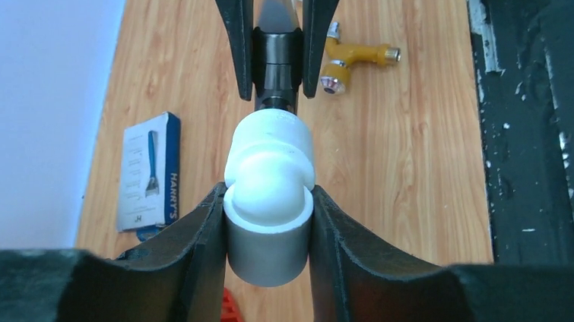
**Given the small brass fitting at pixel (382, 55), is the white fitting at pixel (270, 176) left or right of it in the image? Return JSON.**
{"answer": "left"}

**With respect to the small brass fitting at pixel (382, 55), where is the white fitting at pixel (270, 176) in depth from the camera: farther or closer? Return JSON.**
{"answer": "closer"}

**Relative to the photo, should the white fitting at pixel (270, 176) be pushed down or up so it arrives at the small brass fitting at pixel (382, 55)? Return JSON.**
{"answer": "up"}

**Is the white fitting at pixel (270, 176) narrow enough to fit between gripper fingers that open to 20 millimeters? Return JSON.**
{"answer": false}

